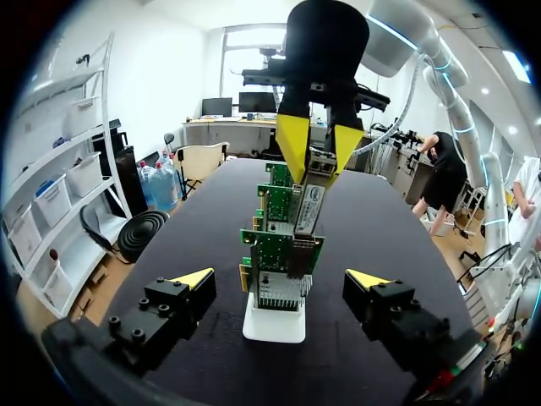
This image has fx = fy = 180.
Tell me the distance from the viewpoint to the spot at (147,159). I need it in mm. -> approximately 1755 mm
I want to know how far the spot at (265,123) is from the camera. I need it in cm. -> approximately 217.9 cm
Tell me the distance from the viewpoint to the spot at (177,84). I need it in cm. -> approximately 192.5 cm
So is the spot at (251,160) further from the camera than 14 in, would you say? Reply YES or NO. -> YES
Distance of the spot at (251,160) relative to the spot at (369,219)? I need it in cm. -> approximately 50.8 cm
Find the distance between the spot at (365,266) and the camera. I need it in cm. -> approximately 29.2 cm
